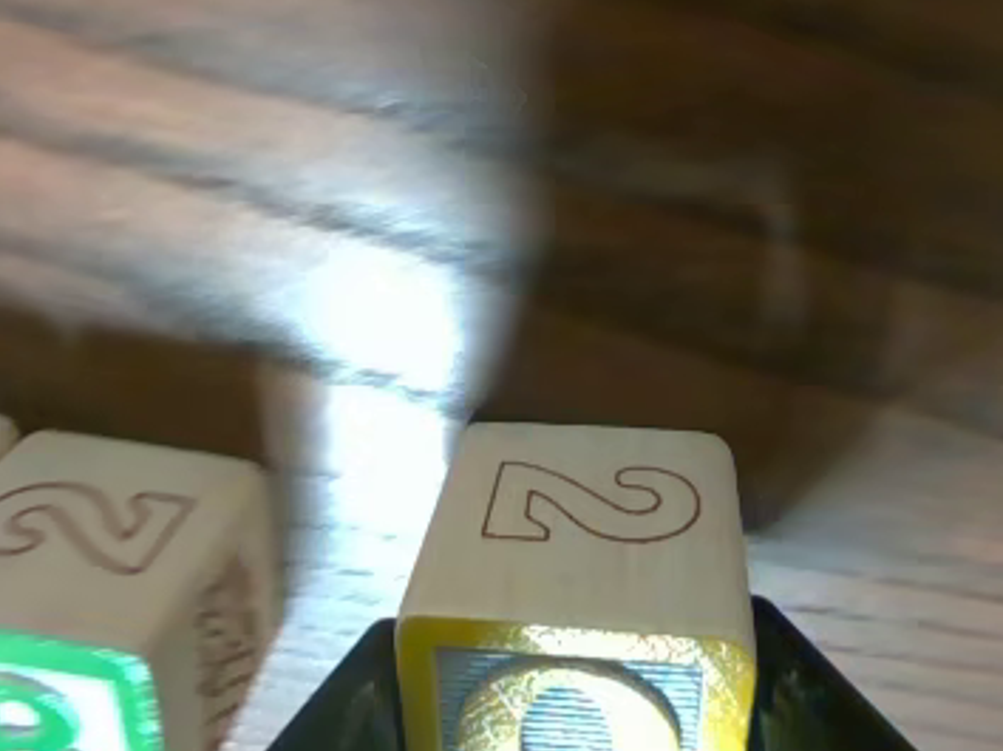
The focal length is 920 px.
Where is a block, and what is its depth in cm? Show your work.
Location: (576, 647)
Edge pixels: (397, 633), (751, 648)
Apparent size = √((751 - 397)² + (648 - 633)²) = 354 px
Physical size ≈ 3.0 cm
Distance from the camera = focal length · physical size / apparent size = 920 · 3.0 / 354 = 7.8 cm
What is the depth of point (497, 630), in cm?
7.8
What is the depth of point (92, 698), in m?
0.09
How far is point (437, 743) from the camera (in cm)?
8.3
